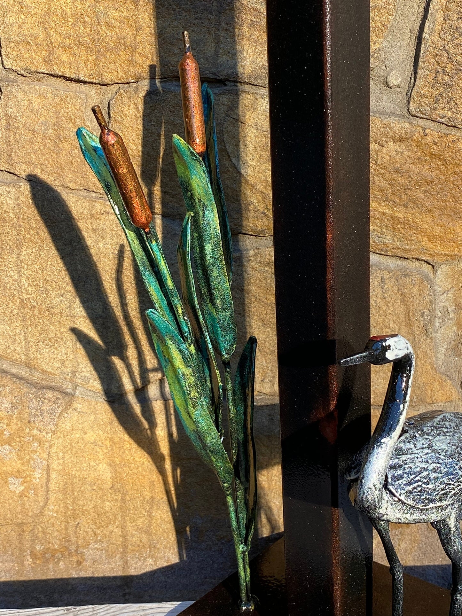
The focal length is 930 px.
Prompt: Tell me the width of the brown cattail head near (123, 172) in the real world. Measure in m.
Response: Approximately 0.015 metres.

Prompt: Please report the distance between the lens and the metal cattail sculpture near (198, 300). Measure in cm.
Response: Approximately 76.7 centimetres.

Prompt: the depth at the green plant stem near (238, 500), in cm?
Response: Approximately 77.5 centimetres.

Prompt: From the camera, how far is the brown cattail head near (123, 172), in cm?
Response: Approximately 66.9 centimetres.

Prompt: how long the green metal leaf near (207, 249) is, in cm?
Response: Approximately 17.6 centimetres.

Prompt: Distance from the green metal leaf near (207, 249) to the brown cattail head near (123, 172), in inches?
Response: Approximately 3.6 inches.

